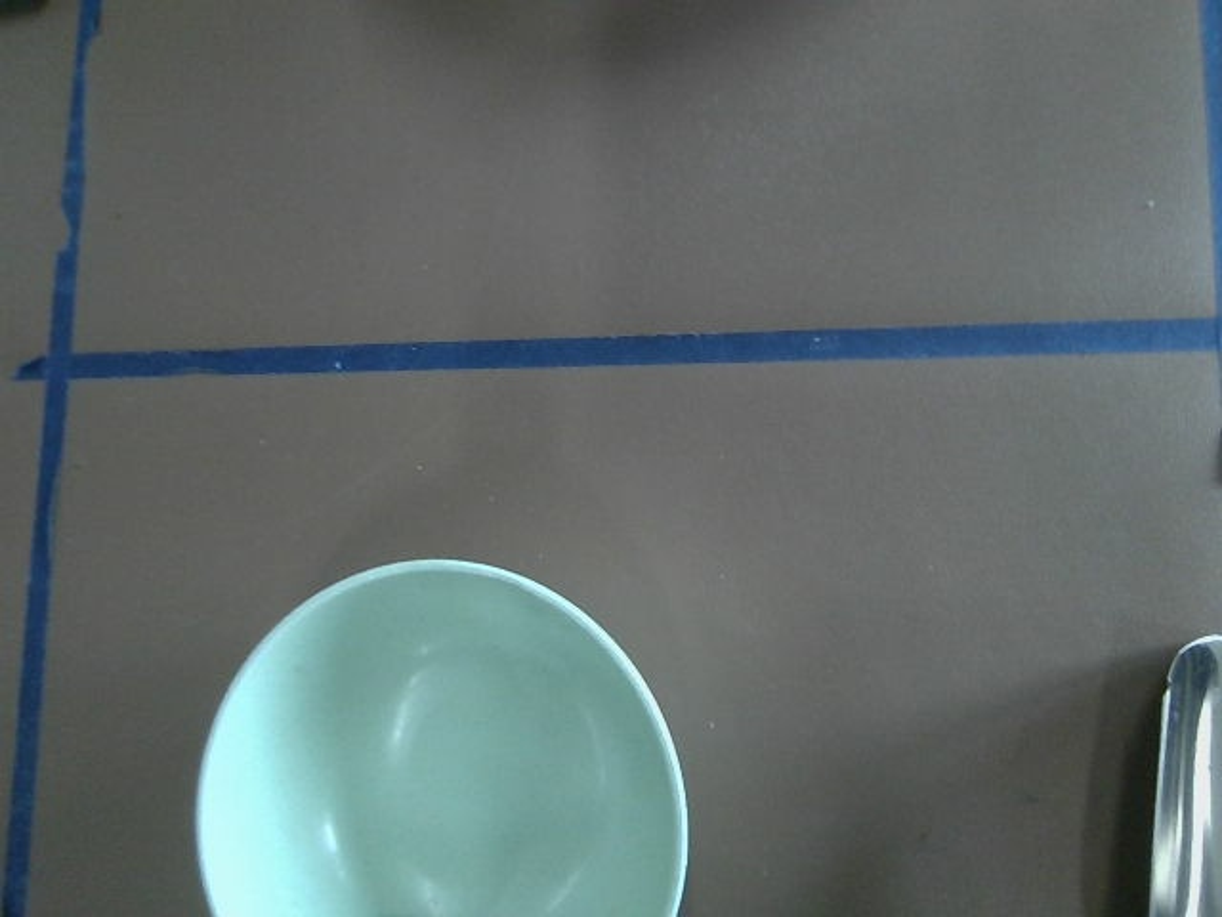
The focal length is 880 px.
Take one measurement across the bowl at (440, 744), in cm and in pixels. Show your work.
Real size ≈ 12.9 cm
Edge pixels: (209, 738), (669, 738)
Size in pixels = 669 - 209 = 460 px
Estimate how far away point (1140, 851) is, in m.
0.25
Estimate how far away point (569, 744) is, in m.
0.28
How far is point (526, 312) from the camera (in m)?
0.30
